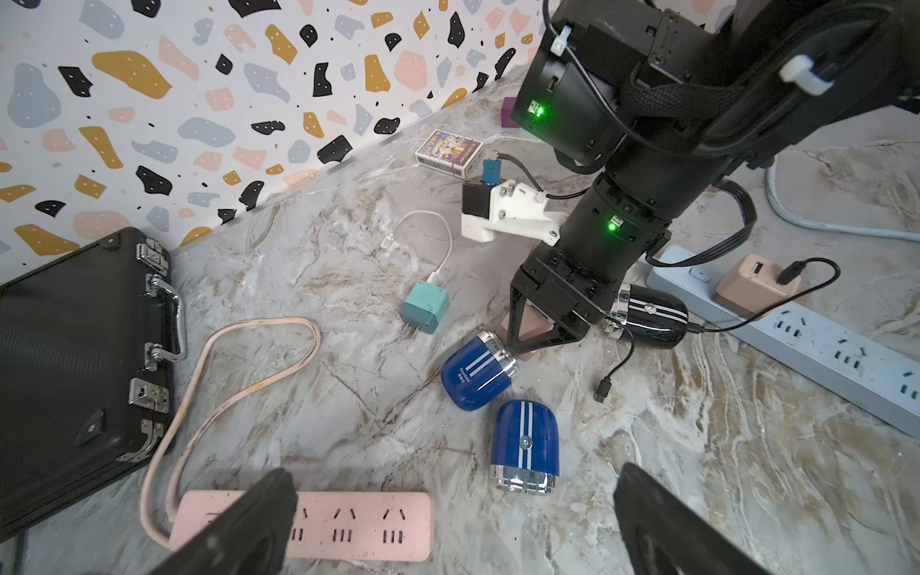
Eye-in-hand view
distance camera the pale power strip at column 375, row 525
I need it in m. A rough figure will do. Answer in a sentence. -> Measured from the camera, the pale power strip at column 375, row 525 is 0.26 m away.
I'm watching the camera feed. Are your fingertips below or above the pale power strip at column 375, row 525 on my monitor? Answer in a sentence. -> In the 2D image, the fingertips are above the pale power strip at column 375, row 525.
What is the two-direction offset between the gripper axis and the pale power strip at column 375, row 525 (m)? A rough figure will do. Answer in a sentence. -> Pointing the fingers straight at the pale power strip at column 375, row 525 calls for a shift of 0.06 m left and 0.18 m down.
